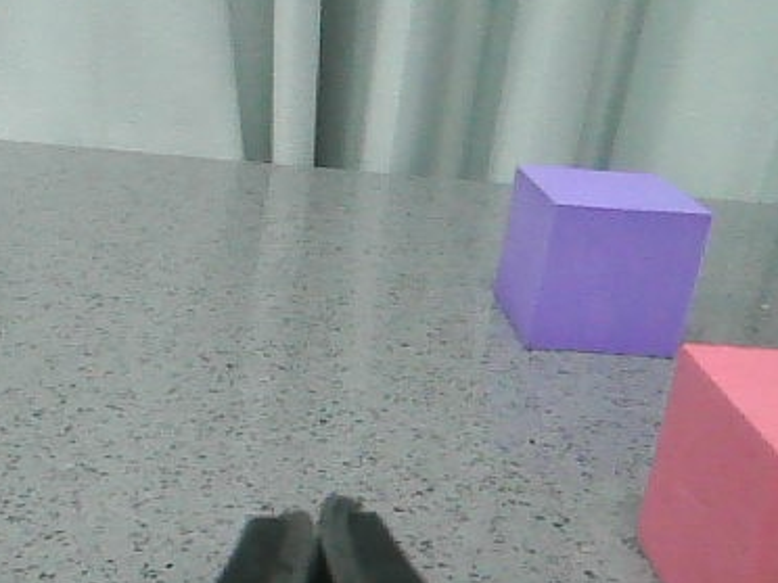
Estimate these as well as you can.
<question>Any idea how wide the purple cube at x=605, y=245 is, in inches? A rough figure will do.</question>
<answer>approximately 3 in</answer>
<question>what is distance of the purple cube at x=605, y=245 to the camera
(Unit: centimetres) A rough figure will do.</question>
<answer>approximately 39 cm</answer>
